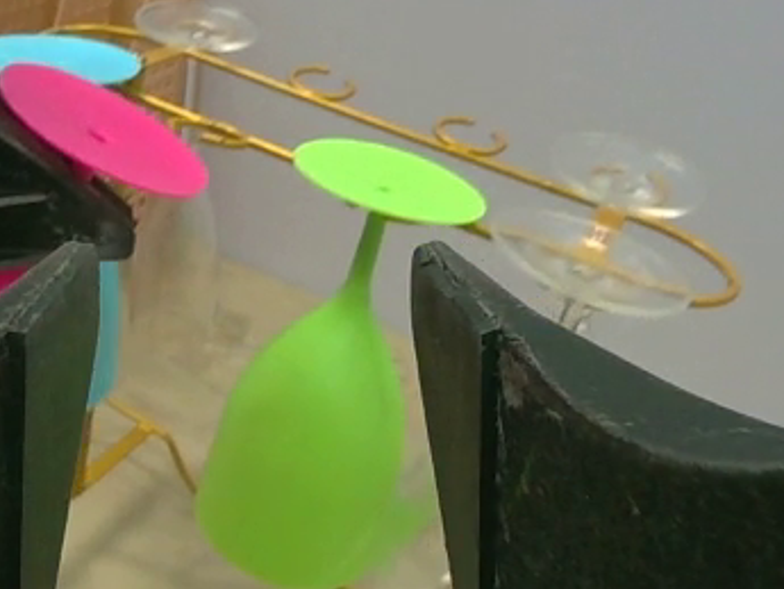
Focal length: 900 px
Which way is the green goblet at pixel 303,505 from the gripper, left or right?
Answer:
Right.
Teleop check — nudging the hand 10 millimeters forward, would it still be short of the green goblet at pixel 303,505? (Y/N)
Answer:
Y.
